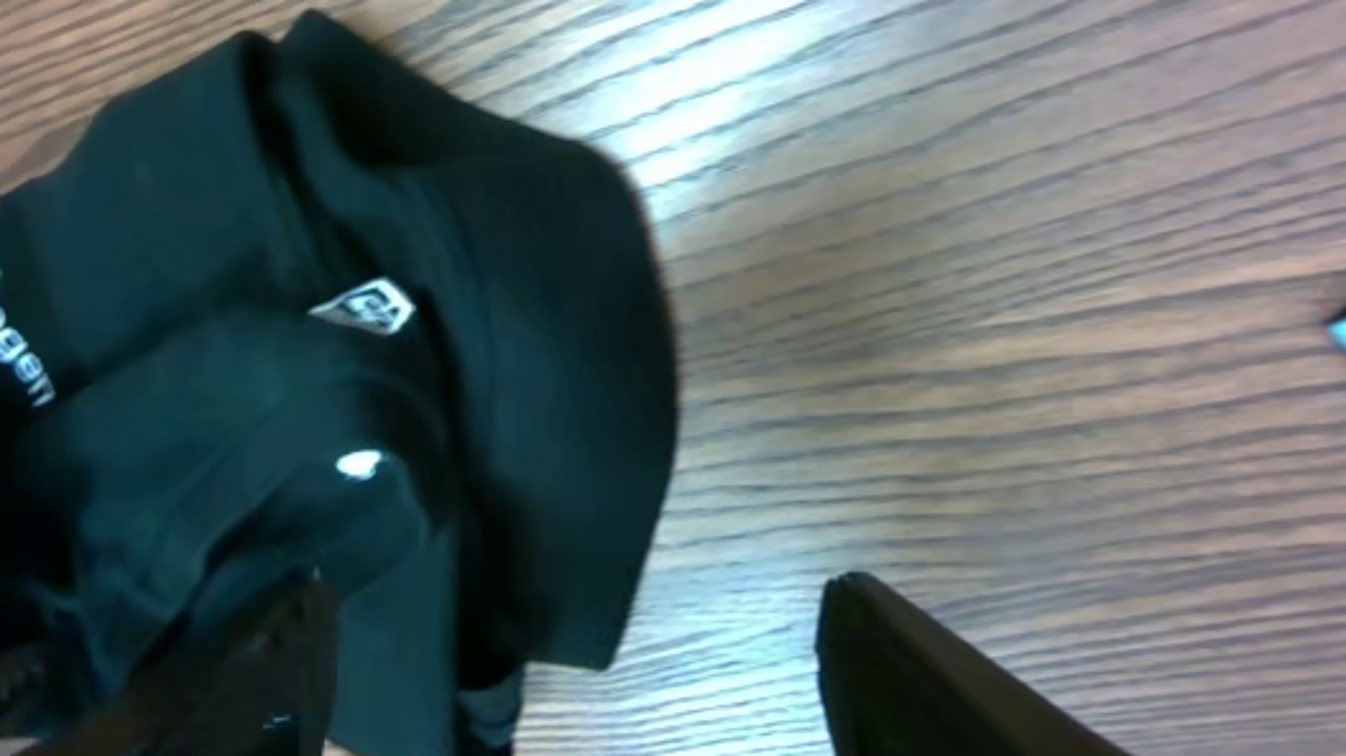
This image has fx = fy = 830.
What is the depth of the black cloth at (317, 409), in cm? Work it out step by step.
Real span ≈ 20.9 cm
Edges: (56, 169), (600, 669)
Span in the image = sqrt((600 - 56)^2 + (669 - 169)^2) = 739 px
Distance from the camera = focal length * real span / span in the image = 830 * 20.9 / 739 = 23.5 cm
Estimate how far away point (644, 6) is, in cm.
20.8
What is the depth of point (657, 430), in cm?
22.5
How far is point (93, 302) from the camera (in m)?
0.223
